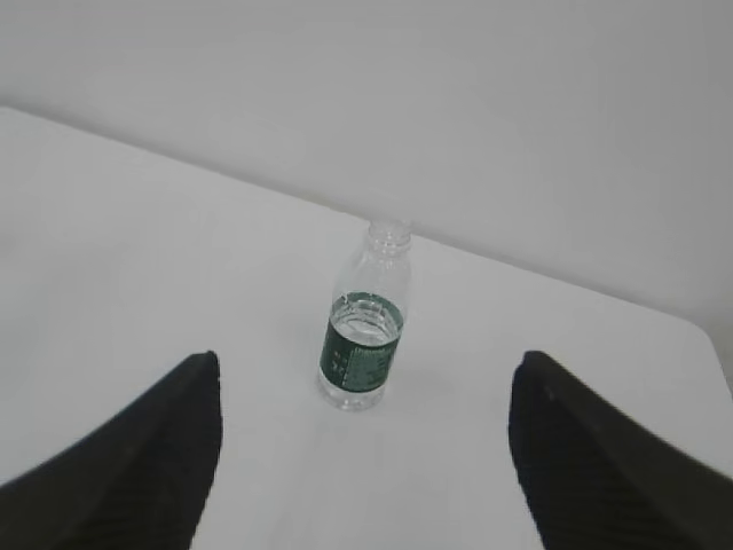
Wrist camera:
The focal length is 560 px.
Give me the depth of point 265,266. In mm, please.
580 millimeters
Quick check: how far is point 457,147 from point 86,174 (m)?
0.425 meters
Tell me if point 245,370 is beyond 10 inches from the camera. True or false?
True
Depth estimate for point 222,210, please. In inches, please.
25.4 inches
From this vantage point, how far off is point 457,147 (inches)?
24.7 inches
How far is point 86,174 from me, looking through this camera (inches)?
25.6 inches
